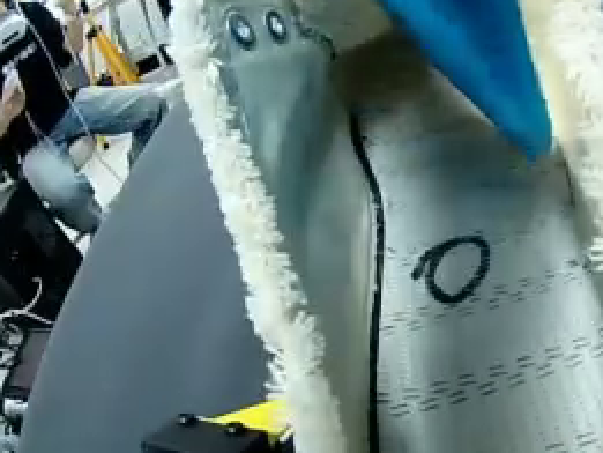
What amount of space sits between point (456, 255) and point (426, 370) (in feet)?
0.11

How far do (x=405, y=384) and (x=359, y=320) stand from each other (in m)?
0.02

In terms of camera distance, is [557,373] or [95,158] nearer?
[557,373]

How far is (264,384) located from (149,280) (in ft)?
0.29

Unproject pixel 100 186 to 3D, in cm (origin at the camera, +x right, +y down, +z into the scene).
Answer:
(-86.3, -15.1, 191.3)

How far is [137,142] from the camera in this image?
6.309 ft

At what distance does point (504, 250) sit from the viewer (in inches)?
4.60

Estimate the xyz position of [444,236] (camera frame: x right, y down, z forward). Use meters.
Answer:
(0.039, 0.003, 0.127)

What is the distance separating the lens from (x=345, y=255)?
0.410ft

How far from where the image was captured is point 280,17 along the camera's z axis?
124 millimetres

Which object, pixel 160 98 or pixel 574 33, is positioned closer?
pixel 574 33

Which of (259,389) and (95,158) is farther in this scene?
(95,158)

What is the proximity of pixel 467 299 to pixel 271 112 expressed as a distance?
66 mm

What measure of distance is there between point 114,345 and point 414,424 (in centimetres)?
13.6

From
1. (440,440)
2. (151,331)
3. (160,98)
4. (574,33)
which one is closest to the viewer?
(574,33)

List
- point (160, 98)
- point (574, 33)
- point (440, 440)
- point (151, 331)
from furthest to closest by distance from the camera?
point (160, 98) > point (151, 331) > point (440, 440) > point (574, 33)

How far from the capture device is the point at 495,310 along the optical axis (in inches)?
4.34

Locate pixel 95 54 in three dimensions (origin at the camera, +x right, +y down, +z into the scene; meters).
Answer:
(-1.388, -1.000, 2.756)

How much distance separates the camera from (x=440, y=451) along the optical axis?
0.10 meters

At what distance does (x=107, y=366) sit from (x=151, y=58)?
3659 millimetres

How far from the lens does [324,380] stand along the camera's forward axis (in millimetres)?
78

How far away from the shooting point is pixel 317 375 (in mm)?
78

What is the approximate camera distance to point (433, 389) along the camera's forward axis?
4.23 inches
